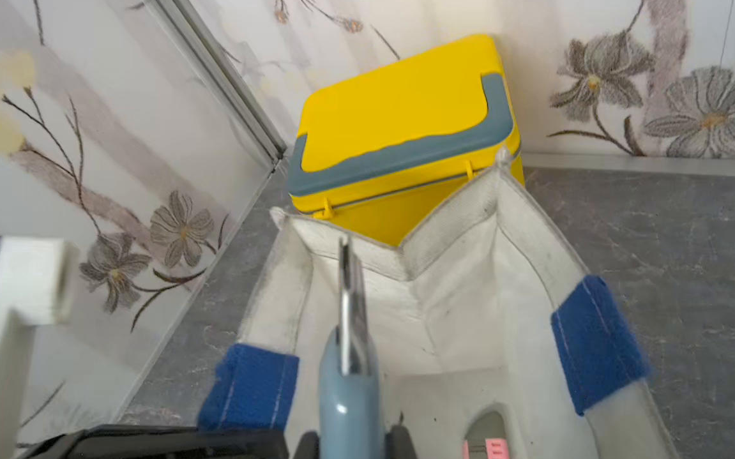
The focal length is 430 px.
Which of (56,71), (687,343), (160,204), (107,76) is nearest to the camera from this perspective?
(687,343)

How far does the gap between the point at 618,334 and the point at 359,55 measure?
445 mm

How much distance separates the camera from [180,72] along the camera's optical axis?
599 mm

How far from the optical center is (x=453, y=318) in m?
0.296

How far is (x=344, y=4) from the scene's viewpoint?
482 millimetres

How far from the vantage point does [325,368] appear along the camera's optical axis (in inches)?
3.11

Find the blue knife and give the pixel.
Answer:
(349, 407)

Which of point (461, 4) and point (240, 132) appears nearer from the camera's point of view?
point (461, 4)

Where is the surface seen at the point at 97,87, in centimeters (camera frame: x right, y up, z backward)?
(-33.8, 16.6, -51.7)

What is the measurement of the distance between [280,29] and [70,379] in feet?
1.629

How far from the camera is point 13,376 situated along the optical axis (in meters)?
0.143

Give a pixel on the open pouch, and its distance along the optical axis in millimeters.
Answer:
(456, 269), 260 millimeters

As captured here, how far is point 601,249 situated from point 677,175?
0.105 meters

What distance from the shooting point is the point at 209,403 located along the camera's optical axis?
185mm

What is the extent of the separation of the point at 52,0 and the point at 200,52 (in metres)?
0.181

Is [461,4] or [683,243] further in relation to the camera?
[461,4]

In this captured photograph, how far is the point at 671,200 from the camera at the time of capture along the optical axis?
1.371ft

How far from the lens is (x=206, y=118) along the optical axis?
644 mm

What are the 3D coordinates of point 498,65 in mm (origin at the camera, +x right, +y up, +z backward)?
(116, 137, -386)
